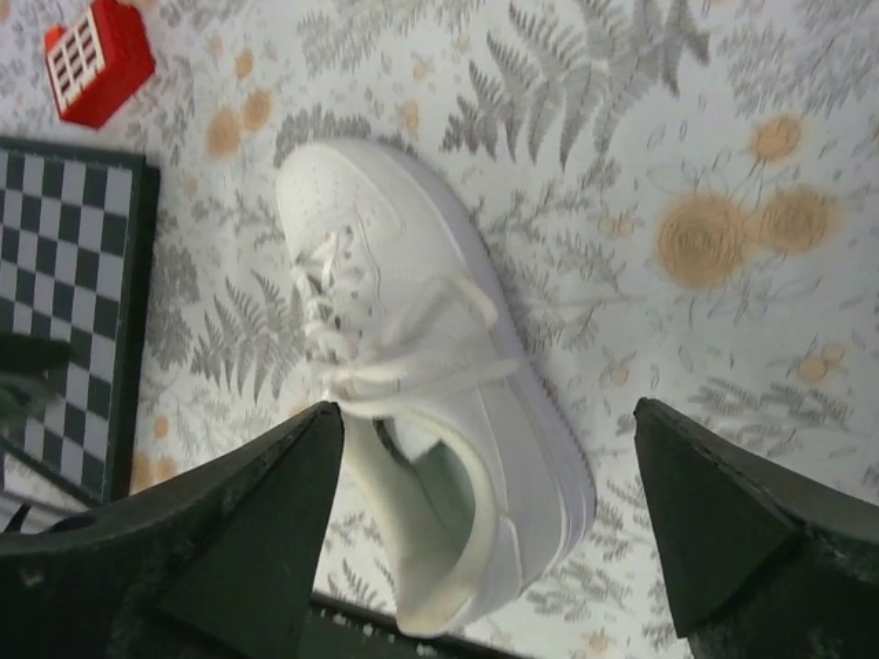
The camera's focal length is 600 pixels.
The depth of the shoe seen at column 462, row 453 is 0.258 meters.
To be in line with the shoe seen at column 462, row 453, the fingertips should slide 0.012 meters left.
